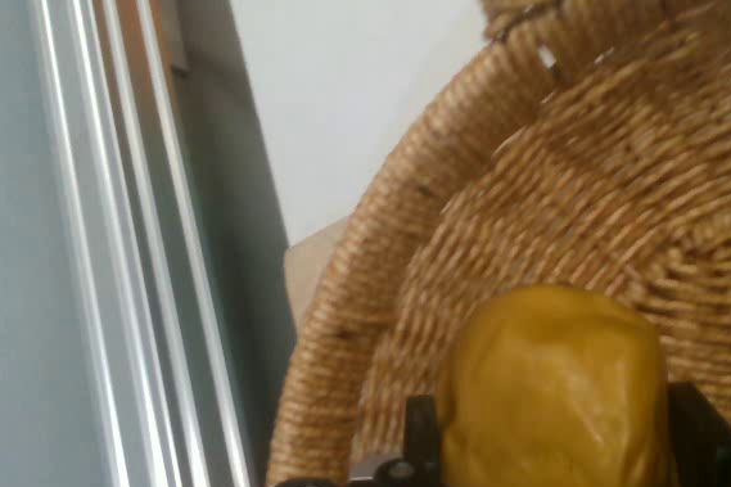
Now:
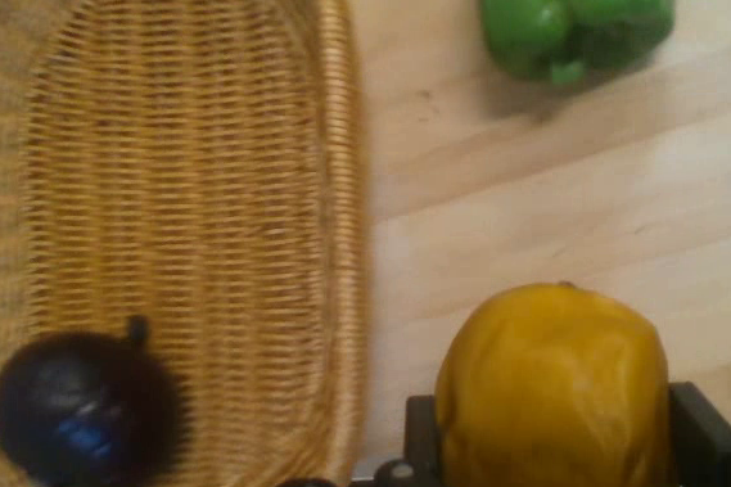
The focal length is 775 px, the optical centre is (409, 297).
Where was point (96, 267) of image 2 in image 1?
out of view
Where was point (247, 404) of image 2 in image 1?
out of view
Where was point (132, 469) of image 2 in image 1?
out of view
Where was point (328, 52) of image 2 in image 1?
out of view
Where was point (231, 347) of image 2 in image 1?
out of view
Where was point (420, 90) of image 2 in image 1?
out of view
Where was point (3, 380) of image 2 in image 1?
out of view
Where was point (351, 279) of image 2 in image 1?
out of view
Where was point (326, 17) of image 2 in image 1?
out of view
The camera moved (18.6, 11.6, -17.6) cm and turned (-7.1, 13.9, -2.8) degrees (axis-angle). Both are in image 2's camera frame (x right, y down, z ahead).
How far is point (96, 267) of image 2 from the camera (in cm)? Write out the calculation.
In image 1: out of view, so can't triangulate
Depth by eye ≈ 39.4 cm
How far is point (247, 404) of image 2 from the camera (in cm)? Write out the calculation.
In image 1: out of view, so can't triangulate
Depth by eye ≈ 37.1 cm
